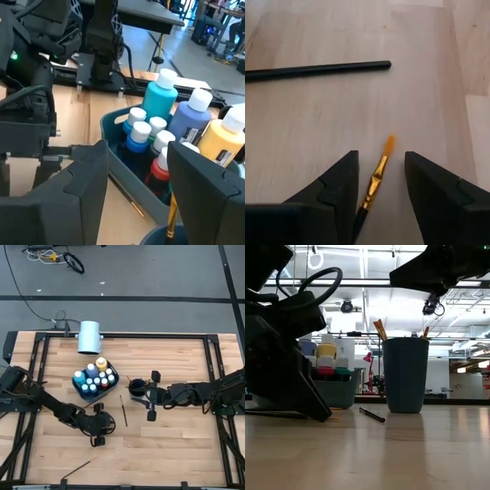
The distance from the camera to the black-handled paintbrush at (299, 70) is 13.5 cm.
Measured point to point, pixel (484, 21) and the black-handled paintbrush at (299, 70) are 14.2 cm apart.
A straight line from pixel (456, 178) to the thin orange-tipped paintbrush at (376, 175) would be 4.4 cm long.
